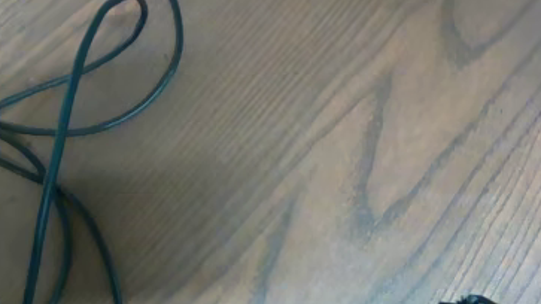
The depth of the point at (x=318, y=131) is 32.2 centimetres.
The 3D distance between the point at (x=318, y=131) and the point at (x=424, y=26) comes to 11.1 centimetres.
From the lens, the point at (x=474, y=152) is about 32.1 centimetres away.
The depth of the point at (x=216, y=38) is 34.4 centimetres.
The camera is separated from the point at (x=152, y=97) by 32.4 centimetres.
